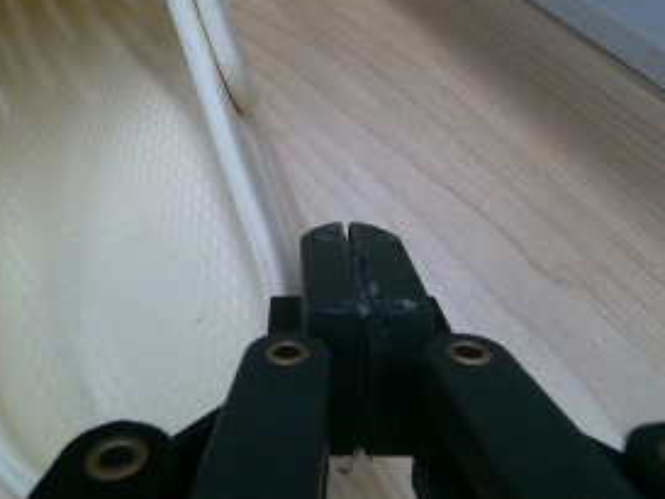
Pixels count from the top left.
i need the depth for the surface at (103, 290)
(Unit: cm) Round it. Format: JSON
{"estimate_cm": 16}
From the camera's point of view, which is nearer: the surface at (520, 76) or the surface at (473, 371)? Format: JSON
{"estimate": "surface at (473, 371)"}
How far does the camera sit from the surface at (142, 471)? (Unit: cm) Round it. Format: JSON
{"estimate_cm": 5}
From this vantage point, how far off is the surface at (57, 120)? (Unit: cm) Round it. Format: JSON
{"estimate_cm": 18}
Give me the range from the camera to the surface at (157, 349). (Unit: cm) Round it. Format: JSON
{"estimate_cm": 16}
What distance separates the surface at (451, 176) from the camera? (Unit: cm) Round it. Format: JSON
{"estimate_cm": 17}
